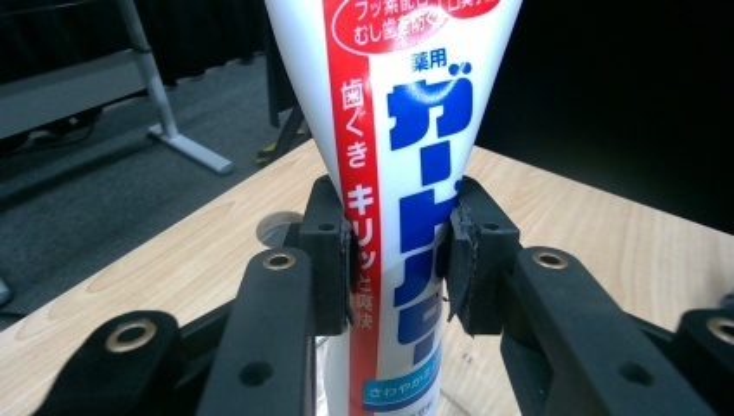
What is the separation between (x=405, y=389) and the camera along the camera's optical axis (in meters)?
0.108

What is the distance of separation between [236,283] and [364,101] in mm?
262

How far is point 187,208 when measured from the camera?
1276mm

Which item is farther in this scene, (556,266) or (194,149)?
(194,149)

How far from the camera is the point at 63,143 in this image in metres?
1.541

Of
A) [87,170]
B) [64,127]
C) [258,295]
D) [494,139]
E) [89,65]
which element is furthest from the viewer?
[64,127]

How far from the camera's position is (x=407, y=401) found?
0.362ft

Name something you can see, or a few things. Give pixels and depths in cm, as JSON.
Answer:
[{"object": "bench", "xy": [589, 208], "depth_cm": 38.8}, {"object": "toothpaste tube", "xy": [407, 174], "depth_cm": 8.3}]

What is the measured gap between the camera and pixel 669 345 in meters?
0.065

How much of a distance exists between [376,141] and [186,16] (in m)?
2.274

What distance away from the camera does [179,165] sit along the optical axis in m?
1.457

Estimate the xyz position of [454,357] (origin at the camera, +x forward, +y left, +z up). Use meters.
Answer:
(0.260, -0.060, -0.104)

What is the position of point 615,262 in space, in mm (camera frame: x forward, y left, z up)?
(333, -222, -48)

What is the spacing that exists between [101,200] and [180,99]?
2.669 ft

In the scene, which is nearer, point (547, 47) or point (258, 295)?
point (258, 295)

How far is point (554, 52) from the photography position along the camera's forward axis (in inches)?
20.06

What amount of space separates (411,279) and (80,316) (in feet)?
0.959

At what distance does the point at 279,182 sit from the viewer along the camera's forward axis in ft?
1.332
